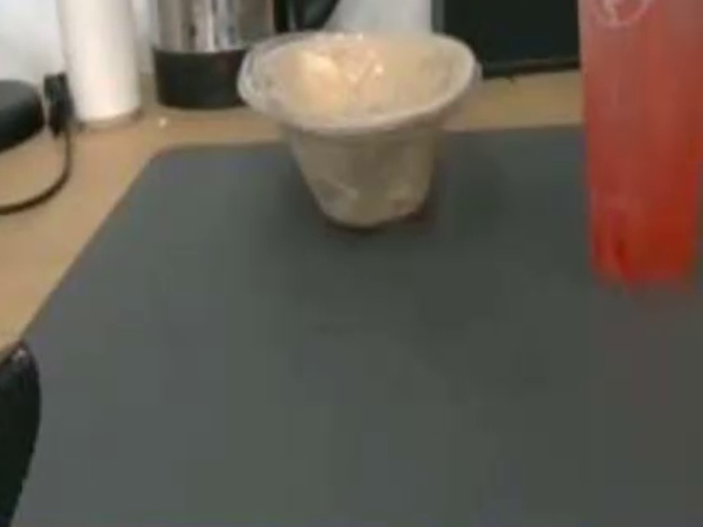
Q: If I'm looking through this camera, how far away is the cup near (656, 2) in centimeters? Digits only.
A: 39.1
Q: The surface at (346, 127) vs the surface at (139, 156): is the first one nearer the camera? Return a boolean.
A: true
Q: Estimate depth: the bowl near (363, 122). [centimeters] Digits only.
A: 45.7
Q: Measure the straight-line distance from the surface at (624, 307) to the cup near (656, 2). [centimeters] Digits only.
A: 11.3
Q: What's the length of the vector from the bowl near (363, 122) to the surface at (470, 395) in centimeters? Digits only.
A: 14.0
Q: What's the camera depth reading for the surface at (341, 399) in centimeters? Digits only.
A: 37.7
Q: Depth to the surface at (343, 85), please. [centimeters] Digits only.
A: 62.8
